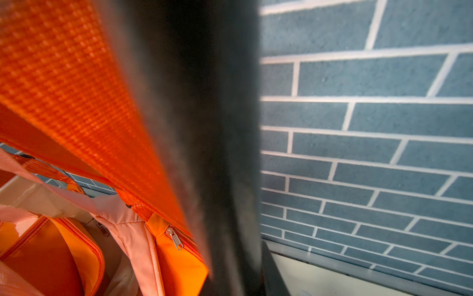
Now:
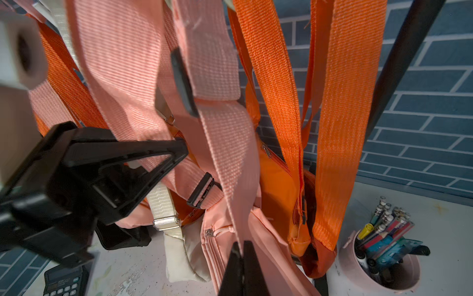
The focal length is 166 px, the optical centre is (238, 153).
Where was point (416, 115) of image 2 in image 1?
[362, 188]
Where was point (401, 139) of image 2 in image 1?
[351, 214]
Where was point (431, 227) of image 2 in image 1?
out of view
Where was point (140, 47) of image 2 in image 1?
out of view
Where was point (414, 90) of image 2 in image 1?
[352, 158]
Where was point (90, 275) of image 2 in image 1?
out of view
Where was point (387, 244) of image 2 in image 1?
out of view
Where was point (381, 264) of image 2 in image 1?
out of view
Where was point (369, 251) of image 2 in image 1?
out of view
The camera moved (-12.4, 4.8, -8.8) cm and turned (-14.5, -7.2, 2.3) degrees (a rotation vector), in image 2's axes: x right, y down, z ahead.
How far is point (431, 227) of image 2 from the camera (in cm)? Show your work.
Same point in image 1: out of view, so can't triangulate
Depth ≈ 38.5 cm
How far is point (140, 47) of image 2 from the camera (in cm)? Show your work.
Same point in image 1: out of view, so can't triangulate
Depth ≈ 10.0 cm
